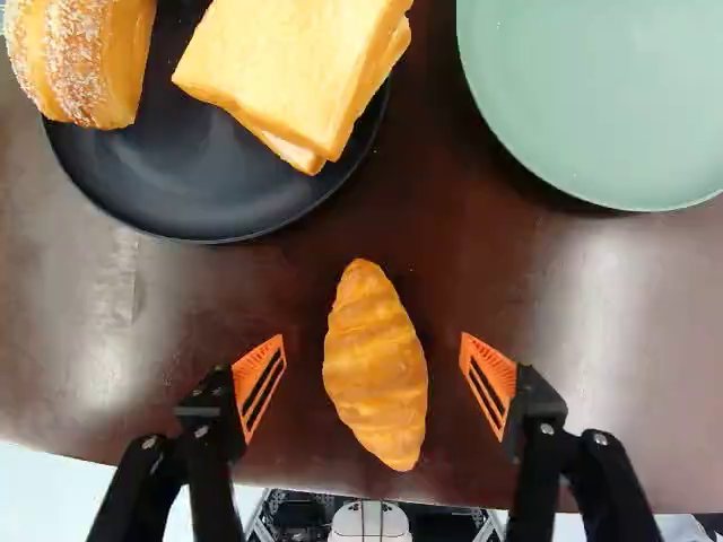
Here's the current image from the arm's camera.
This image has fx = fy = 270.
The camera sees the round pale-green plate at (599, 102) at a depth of 0.185 m.
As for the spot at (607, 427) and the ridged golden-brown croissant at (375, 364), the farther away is the spot at (607, 427).
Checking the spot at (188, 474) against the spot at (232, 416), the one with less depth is the spot at (188, 474).
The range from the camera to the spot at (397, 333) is 0.164 m.
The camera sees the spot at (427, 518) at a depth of 0.625 m.
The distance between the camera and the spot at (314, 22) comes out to 0.146 m.
